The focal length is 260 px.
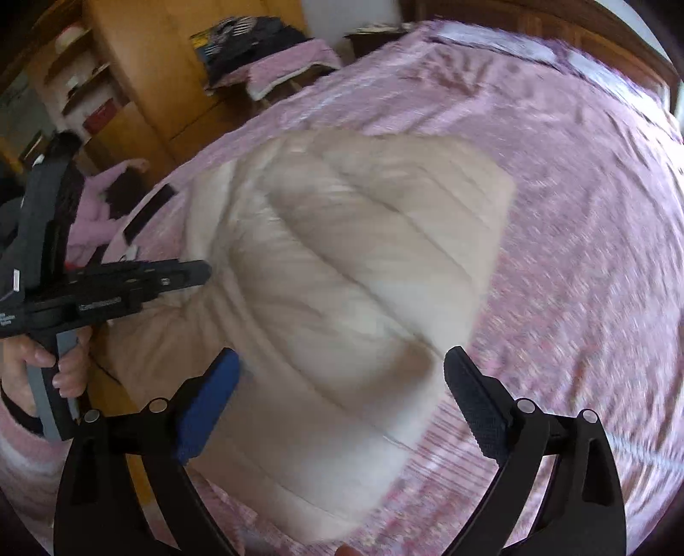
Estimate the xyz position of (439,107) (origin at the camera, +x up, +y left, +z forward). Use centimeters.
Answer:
(32.5, -18.8, 39.4)

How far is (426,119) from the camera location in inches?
14.52

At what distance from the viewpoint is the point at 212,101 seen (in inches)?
52.10

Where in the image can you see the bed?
[576,213]

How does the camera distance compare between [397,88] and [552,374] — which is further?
[397,88]

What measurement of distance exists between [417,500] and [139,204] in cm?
74.3

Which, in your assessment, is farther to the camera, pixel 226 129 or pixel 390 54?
pixel 226 129

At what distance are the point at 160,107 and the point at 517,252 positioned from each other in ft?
6.214

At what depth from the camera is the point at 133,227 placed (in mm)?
435

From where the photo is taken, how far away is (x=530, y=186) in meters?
0.241

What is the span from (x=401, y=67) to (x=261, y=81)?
2.656ft

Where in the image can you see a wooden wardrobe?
(141, 86)

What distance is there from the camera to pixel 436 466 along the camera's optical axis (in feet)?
0.425

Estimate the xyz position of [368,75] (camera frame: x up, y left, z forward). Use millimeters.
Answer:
(613, -86, 618)

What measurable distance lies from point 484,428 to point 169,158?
1.945 m

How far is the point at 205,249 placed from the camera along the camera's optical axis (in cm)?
19.1

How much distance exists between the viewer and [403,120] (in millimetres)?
377

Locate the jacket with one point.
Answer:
[364, 265]

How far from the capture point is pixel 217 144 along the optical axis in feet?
1.753

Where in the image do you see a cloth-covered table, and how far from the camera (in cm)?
(281, 64), 108.1 cm

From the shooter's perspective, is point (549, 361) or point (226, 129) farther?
point (226, 129)
